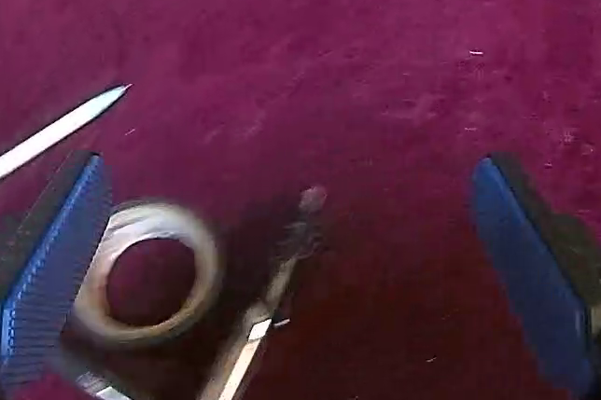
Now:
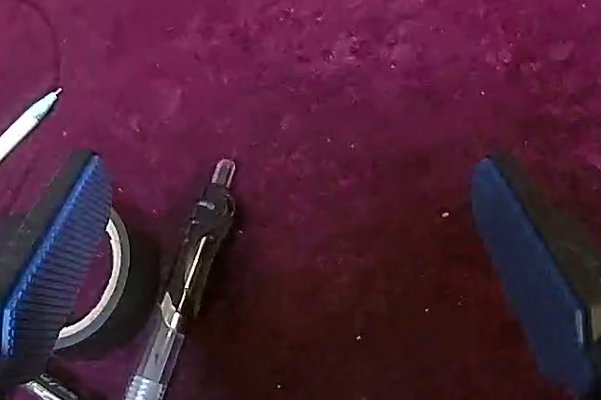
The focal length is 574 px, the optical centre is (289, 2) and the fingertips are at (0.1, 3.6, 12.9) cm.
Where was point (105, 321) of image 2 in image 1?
[190, 325]
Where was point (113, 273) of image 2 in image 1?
[201, 278]
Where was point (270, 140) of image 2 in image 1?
[354, 175]
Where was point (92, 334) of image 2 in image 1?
[173, 337]
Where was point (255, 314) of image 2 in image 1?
[325, 333]
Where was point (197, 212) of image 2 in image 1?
[289, 232]
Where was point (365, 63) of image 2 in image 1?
[445, 121]
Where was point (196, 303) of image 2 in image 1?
[282, 317]
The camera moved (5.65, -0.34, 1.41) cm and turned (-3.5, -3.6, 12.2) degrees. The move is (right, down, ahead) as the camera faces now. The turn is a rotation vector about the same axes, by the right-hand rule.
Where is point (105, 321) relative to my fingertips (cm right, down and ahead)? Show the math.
Same point in image 1: (190, 325)
Lens distortion: too large to triangulate
Depth by eye: about 15.1 cm
Right of the camera: about -5.7 cm
Down from the camera: about 9.8 cm
From the fingertips = (right, down, depth) - fingertips = (-5.7, 9.8, 15.1) - (0.1, 3.6, 12.9) = (-5.8, 6.2, 2.2) cm
Is that point where the fingertips would close? no
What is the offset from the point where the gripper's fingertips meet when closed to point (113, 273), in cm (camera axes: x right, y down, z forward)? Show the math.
Same point in image 1: (201, 278)
Lens distortion: too large to triangulate
Depth by eye: about 16.0 cm
Right of the camera: about -5.5 cm
Down from the camera: about 8.5 cm
From the fingertips = (right, down, depth) - fingertips = (-5.5, 8.5, 16.0) - (0.1, 3.6, 12.9) = (-5.6, 4.9, 3.1) cm
Is that point where the fingertips would close? no
